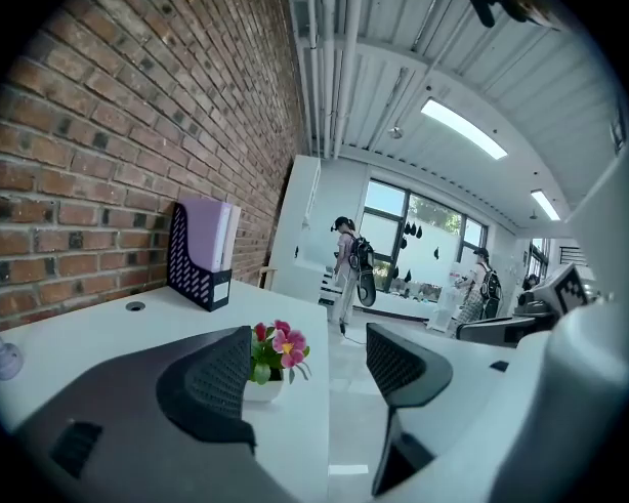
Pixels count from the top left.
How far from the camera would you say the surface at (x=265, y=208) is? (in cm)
129 centimetres
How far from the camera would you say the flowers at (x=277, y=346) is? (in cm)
18 centimetres
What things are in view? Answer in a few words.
Brick wall, table, file holder, flowers, people, windows, lights, gripper.
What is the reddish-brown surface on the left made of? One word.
Brick
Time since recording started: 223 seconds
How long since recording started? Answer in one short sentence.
It has been 223 seconds since recording started.
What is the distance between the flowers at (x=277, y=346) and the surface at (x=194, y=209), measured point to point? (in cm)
47 centimetres
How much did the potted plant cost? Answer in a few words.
Can't tell from the photo.
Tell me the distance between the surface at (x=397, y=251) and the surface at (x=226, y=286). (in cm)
311 centimetres
